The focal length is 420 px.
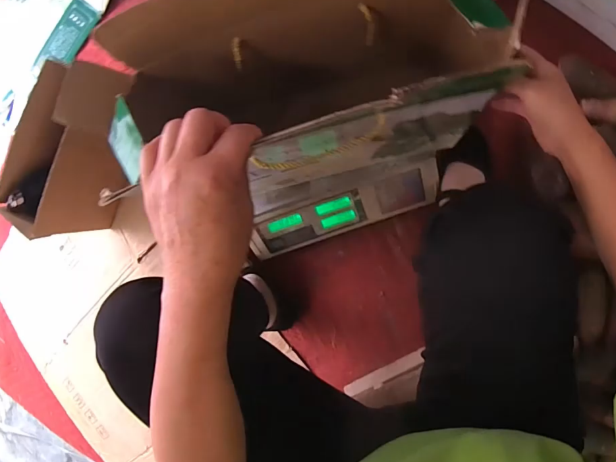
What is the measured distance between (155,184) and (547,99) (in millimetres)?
334

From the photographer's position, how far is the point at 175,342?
0.898ft

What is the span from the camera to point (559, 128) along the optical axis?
1.029 ft

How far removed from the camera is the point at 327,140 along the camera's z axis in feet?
1.365

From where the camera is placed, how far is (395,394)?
0.535 meters

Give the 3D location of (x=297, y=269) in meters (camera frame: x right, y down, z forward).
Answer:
(-0.019, 0.068, 0.731)

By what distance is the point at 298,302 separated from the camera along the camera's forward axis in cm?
73.6

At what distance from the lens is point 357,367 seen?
2.392 feet

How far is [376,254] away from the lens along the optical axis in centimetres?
70.7

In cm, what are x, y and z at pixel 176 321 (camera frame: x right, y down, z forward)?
(-9.3, 6.0, 27.1)

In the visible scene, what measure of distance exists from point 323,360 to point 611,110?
27.81 inches

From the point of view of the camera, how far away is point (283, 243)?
705 millimetres

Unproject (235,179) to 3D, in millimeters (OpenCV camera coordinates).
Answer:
(-46, -31, 254)

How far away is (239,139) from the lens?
0.258m
